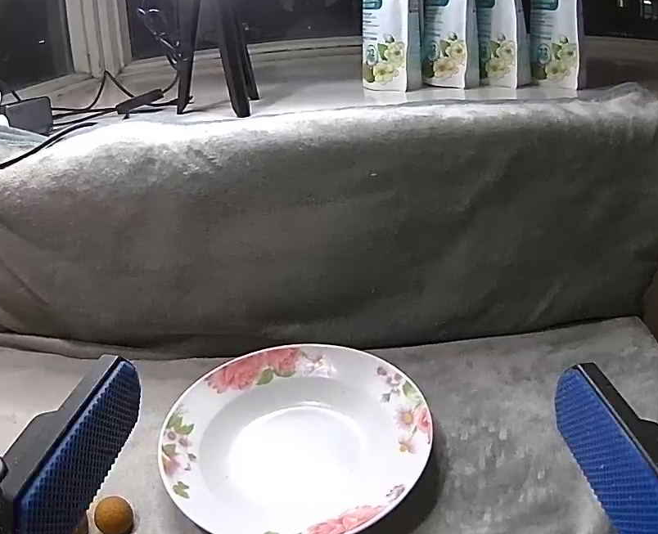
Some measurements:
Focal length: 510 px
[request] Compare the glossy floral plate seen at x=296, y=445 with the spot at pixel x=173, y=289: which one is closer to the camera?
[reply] The glossy floral plate seen at x=296, y=445
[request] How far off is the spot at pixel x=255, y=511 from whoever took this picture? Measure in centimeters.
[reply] 29.0 cm
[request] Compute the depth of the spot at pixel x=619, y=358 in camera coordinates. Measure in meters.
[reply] 0.371 m
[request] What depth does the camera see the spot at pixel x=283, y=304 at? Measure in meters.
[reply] 0.415 m
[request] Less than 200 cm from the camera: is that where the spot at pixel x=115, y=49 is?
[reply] Yes
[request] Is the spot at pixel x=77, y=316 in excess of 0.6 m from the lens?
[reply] No
